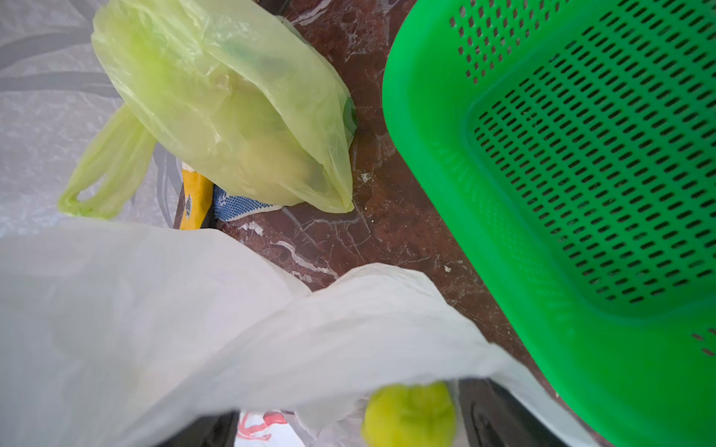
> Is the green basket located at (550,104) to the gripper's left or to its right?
Right
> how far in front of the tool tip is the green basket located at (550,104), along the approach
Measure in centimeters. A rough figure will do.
16 cm
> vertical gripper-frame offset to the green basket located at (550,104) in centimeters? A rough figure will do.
Up by 8 cm
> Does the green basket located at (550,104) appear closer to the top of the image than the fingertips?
Yes
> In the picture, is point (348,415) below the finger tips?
Yes
